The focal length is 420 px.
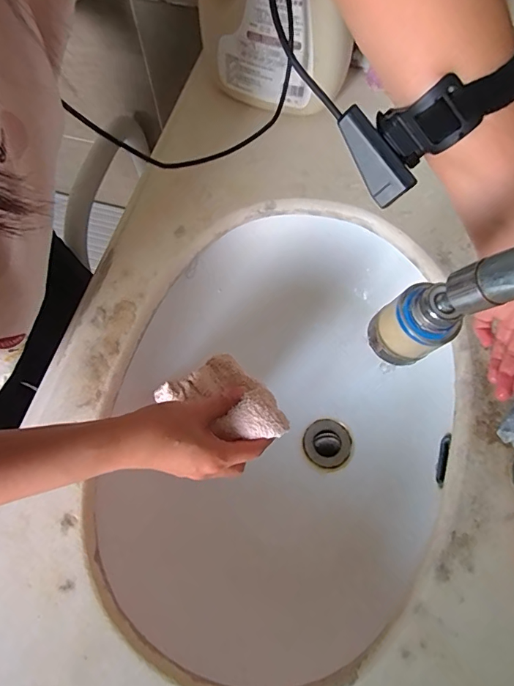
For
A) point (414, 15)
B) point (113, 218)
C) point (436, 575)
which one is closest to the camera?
point (414, 15)

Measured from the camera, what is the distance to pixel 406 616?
350 mm

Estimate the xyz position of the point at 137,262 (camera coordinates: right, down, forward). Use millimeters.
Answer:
(-134, -89, 466)

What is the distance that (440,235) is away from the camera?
19.18 inches

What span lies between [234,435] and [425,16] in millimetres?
301

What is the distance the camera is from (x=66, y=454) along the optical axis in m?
0.280

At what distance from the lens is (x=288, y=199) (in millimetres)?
501

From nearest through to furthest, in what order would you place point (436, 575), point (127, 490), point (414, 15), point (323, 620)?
point (414, 15) < point (436, 575) < point (323, 620) < point (127, 490)

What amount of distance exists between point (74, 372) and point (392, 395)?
1.254 ft

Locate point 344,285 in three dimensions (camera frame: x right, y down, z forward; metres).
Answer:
(0.111, -0.073, 0.547)

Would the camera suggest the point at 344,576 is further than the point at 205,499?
No

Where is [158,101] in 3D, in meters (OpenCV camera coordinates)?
(-0.176, -0.427, 0.752)

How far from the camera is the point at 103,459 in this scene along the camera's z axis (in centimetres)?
28.8

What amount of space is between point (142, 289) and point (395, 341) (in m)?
0.290

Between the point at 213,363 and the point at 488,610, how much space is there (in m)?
0.315

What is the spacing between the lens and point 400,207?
0.500 m

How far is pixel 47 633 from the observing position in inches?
13.25

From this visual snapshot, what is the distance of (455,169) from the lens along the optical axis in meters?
0.287

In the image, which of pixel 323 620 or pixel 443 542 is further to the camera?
pixel 323 620

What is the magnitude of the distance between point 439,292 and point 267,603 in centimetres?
35.5

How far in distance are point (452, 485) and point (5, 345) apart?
41.4 cm

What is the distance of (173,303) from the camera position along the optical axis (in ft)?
1.651

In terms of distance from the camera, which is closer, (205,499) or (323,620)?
(323,620)
